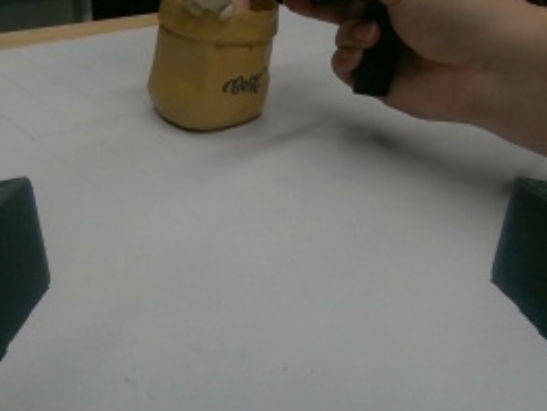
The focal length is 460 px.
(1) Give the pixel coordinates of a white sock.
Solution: not in the image
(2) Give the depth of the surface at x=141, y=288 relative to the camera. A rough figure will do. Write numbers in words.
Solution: nineteen centimetres
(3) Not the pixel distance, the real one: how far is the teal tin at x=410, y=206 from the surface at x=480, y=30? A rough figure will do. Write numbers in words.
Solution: not in frame
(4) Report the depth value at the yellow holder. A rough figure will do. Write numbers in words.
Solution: twenty-eight centimetres
